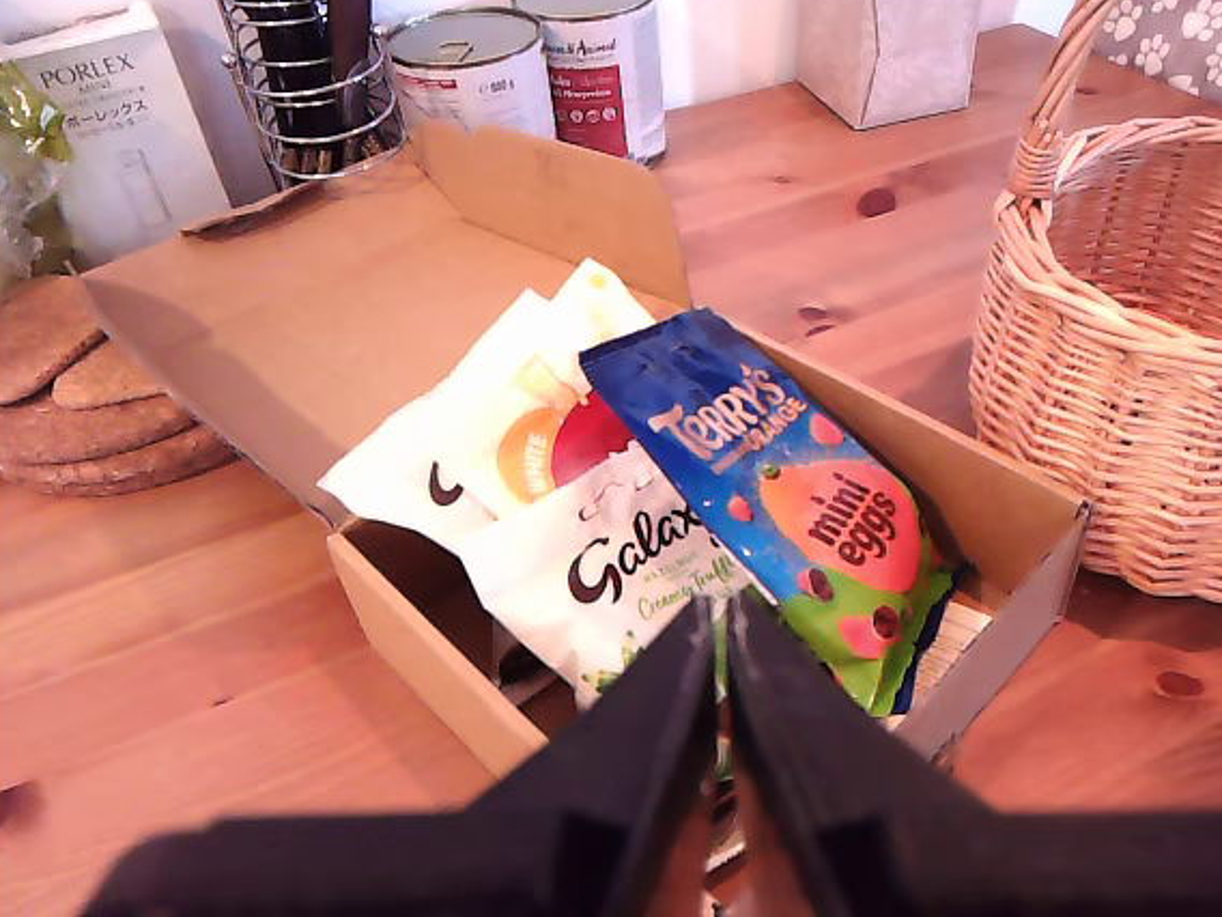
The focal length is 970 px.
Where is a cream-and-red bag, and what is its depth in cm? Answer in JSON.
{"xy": [530, 425], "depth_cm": 37.5}
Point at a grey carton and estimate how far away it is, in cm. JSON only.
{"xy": [112, 121], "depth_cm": 57.1}
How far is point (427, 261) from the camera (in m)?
0.531
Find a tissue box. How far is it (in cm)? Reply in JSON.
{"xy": [891, 20], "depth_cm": 70.7}
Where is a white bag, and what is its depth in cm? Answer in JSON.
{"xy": [607, 584], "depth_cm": 34.3}
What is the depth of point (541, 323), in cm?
40.4
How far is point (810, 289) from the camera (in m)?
0.591
